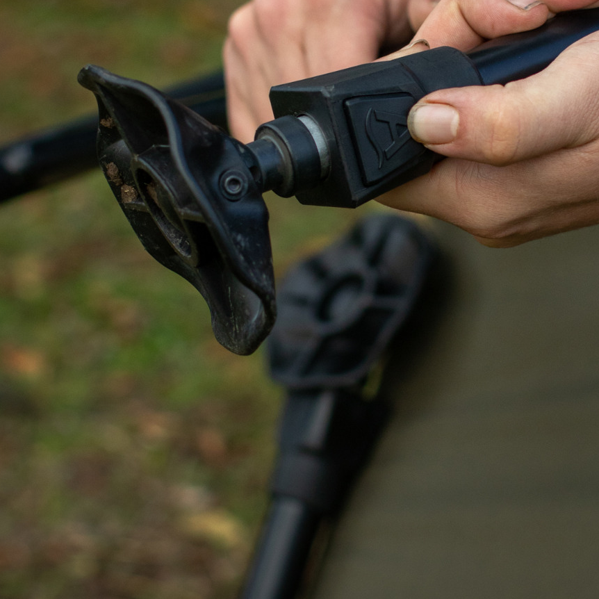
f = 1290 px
the black plastic adjuster block near x=371, y=121 length estimate: 0.064 m
viewer distance to the black plastic adjuster block near x=371, y=121: 0.377 m
width of the black plastic adjuster block near x=371, y=121: 0.039 m
